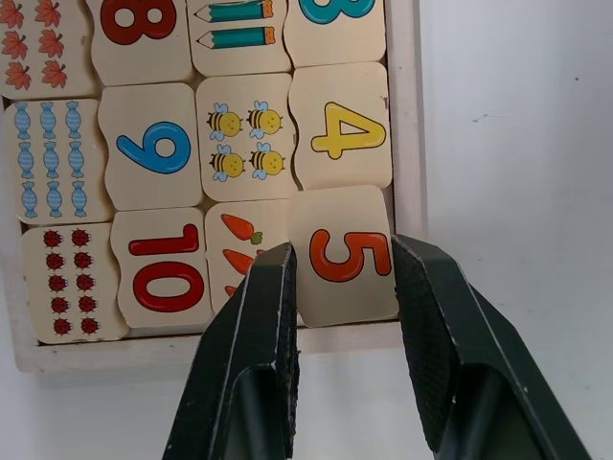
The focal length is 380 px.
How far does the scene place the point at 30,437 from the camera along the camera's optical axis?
0.408 feet

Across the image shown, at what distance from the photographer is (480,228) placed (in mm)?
115

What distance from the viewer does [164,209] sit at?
110 mm

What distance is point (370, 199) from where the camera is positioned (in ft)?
0.33

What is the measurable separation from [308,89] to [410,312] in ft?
0.22

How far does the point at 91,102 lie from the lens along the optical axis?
107mm

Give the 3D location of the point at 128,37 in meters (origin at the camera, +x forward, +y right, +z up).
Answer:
(0.105, -0.050, 0.054)

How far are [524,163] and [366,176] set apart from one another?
49mm

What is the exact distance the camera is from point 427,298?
0.07 meters

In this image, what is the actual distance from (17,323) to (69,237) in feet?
0.12

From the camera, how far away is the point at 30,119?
108mm

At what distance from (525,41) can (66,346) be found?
6.61 inches

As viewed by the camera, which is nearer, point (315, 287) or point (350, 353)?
point (315, 287)

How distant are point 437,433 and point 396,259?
40mm

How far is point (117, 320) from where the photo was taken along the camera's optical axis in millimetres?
115

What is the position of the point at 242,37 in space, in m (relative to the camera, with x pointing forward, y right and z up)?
(0.104, -0.018, 0.053)

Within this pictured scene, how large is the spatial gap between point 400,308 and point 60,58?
117 mm

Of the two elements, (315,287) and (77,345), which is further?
(77,345)

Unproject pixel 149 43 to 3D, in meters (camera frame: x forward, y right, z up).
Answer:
(0.105, -0.044, 0.052)

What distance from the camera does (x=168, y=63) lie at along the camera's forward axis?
0.346 feet
